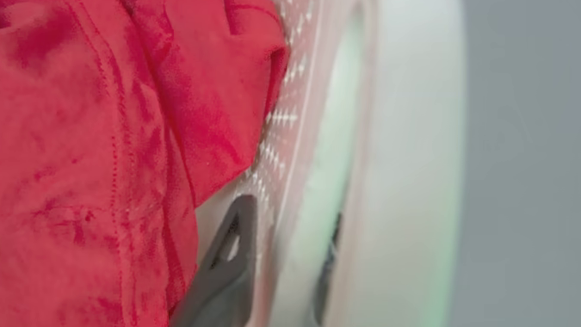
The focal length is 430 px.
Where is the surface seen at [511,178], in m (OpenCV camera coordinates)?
(0.197, 0.014, 0.385)

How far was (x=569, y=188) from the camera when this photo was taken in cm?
39.0

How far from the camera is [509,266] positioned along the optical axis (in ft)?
1.244

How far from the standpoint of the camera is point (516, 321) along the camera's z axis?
37.7 centimetres

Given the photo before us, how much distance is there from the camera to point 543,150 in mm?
391

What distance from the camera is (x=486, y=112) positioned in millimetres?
388

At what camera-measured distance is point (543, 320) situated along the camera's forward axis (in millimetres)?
378

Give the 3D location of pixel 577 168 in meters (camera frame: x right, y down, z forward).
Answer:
(0.260, 0.004, 0.392)

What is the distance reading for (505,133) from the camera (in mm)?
389

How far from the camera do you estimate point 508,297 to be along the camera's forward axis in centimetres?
37.8

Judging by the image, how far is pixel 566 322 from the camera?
38.0cm

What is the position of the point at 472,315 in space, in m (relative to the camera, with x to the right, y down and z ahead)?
(0.161, 0.135, 0.374)
